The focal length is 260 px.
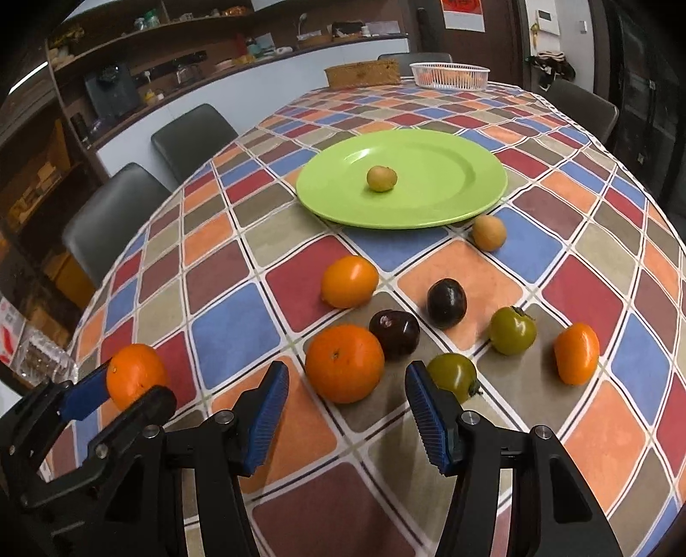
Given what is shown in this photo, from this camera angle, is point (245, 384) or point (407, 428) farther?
point (245, 384)

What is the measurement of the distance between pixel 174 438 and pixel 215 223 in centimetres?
27.1

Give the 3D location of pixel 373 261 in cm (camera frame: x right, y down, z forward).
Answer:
(1.9, -2.4, 18.8)

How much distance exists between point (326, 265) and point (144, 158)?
3.219 ft

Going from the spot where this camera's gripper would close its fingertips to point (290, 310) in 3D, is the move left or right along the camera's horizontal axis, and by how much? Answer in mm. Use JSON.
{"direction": "left", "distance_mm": 40}

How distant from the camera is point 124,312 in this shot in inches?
8.85

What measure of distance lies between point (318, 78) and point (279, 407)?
2.057 meters

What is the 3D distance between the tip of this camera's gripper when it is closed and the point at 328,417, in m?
0.031

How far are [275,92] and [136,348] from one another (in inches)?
72.00

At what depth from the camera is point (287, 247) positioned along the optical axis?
21.8 centimetres

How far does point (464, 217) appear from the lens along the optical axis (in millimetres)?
172

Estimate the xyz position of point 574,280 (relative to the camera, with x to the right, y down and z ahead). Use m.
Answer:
(0.169, -0.011, 0.143)

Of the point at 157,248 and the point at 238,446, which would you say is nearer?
the point at 238,446

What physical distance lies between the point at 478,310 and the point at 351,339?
0.085 m

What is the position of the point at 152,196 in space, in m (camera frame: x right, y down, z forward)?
(-0.602, -0.305, 0.615)

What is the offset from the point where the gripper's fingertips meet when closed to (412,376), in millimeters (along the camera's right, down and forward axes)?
(26, -2, -24)

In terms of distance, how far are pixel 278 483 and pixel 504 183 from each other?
0.276 metres

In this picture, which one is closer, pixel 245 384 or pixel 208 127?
pixel 245 384

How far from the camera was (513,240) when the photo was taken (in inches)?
6.91

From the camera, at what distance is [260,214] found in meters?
0.264

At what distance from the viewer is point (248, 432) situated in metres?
0.071

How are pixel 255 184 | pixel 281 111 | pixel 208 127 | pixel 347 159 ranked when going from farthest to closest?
pixel 208 127
pixel 281 111
pixel 255 184
pixel 347 159

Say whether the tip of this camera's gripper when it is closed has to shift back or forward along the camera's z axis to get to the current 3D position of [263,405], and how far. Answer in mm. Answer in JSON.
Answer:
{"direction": "back", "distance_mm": 44}

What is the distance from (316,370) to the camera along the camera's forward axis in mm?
118

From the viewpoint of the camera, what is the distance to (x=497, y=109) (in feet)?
1.294

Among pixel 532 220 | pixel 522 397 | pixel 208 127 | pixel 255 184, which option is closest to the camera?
pixel 522 397

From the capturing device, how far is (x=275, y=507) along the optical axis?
0.102 metres
